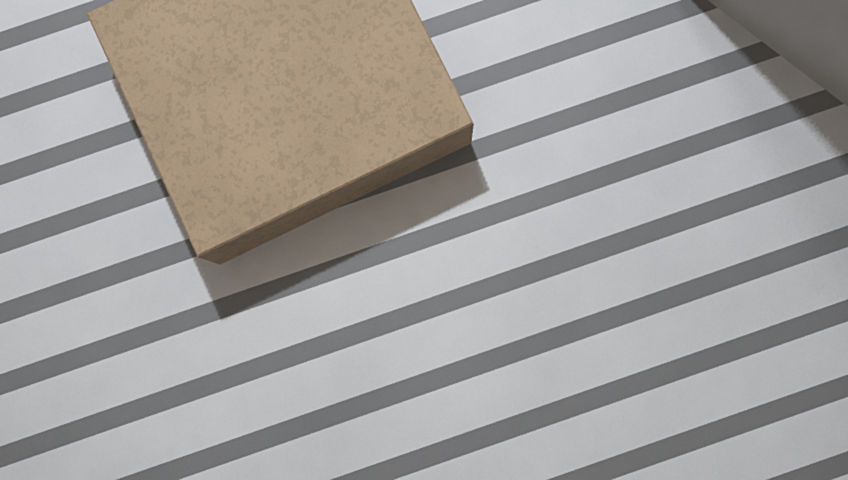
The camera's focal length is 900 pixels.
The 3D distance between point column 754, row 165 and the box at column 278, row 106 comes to 208 mm.
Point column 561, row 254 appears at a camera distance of 392 mm.
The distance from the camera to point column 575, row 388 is 386 mm.
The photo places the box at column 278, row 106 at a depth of 364 mm.
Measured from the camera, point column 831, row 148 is 395 mm away.
